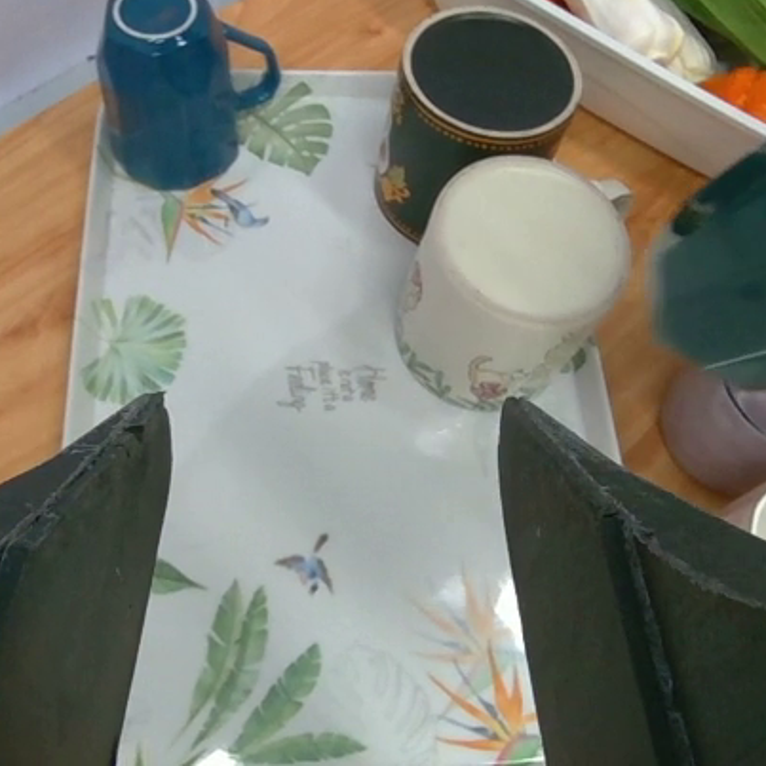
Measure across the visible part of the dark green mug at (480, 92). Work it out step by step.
Real size ≈ 12.4 cm
Edge pixels: (379, 157), (562, 41)
Size in the image = √((562 − 379)² + (157 − 41)²) = 217 px
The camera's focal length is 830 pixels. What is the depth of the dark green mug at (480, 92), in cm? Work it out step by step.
Distance = focal length × real size ÷ size in the image = 830 × 12.4 ÷ 217 = 47.4 cm
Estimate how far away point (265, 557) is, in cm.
43.5
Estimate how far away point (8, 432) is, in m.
0.46
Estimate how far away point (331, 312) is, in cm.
50.4
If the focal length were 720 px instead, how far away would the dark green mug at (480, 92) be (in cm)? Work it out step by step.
Distance = focal length × real size ÷ size in the image = 720 × 12.4 ÷ 217 = 41.1 cm
